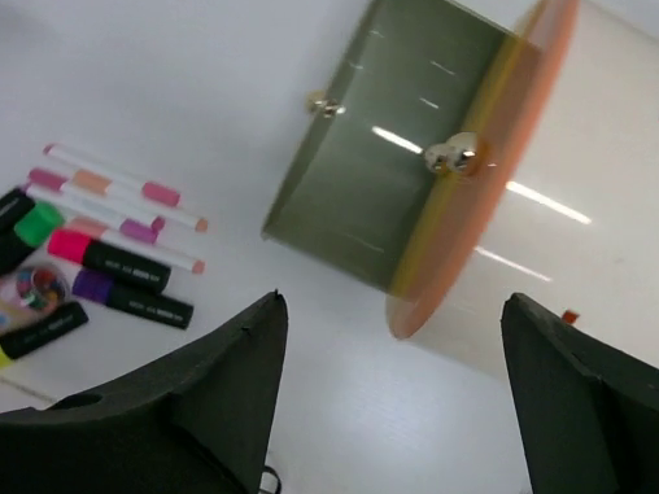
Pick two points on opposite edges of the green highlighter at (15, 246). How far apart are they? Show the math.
Real size ≈ 2.7 cm
Edge pixels: (5, 235), (26, 258)
Size in pixels = √((26 − 5)² + (258 − 235)²) = 31 px
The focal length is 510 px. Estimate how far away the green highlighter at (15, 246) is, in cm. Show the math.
Depth = focal length × real size ÷ size in pixels = 510 × 2.7 ÷ 31 = 44.4 cm
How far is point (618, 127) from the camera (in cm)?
22.1
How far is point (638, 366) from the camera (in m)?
0.092
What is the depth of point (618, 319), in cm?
23.2
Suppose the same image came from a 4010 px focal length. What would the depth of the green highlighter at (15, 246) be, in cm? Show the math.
Depth = focal length × real size ÷ size in pixels = 4010 × 2.7 ÷ 31 = 349.3 cm
